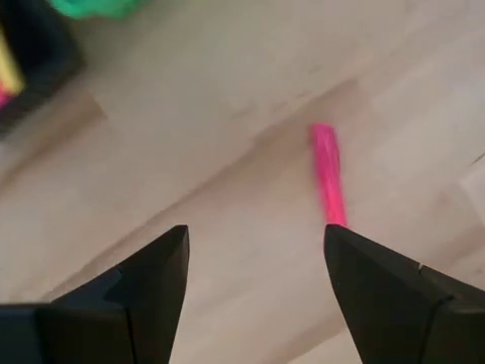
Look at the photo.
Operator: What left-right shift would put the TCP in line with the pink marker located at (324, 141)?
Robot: 47 mm to the right.
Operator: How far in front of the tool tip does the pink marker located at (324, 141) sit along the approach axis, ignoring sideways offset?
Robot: ~99 mm.
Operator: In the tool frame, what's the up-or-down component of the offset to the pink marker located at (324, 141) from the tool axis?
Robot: 13 mm up.
